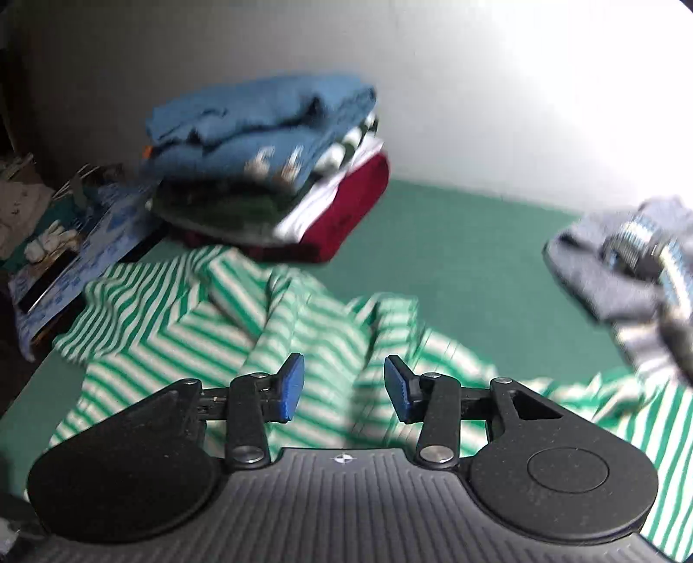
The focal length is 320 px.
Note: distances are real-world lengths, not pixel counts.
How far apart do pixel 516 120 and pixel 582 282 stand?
20.5 centimetres

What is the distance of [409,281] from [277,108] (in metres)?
0.195

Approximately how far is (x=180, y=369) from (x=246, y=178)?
0.172 m

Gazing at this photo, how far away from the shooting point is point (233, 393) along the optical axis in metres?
0.086

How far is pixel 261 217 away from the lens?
28.6cm

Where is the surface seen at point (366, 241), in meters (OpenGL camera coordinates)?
(0.024, 0.042, -0.341)

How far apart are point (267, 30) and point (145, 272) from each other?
0.380m

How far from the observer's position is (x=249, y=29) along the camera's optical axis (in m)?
0.362

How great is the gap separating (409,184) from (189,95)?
33.1 cm

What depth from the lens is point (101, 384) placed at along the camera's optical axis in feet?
0.749

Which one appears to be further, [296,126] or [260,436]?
[296,126]

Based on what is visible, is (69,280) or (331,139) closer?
(331,139)

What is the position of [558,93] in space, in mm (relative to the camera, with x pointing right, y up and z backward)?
(242, 210, -256)

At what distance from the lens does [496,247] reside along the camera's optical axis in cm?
30.6

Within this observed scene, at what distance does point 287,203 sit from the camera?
11.08 inches

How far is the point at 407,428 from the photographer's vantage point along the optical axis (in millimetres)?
163

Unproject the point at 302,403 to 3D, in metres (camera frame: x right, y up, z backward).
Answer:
(-0.025, -0.074, -0.183)

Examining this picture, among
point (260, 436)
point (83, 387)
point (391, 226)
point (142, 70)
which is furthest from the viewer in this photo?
point (142, 70)

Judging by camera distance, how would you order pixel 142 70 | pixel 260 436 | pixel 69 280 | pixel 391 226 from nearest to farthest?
1. pixel 260 436
2. pixel 391 226
3. pixel 69 280
4. pixel 142 70

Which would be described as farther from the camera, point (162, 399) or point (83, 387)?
point (83, 387)

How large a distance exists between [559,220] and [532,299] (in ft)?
0.497

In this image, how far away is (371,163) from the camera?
0.375m

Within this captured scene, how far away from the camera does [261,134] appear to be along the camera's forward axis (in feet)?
0.800
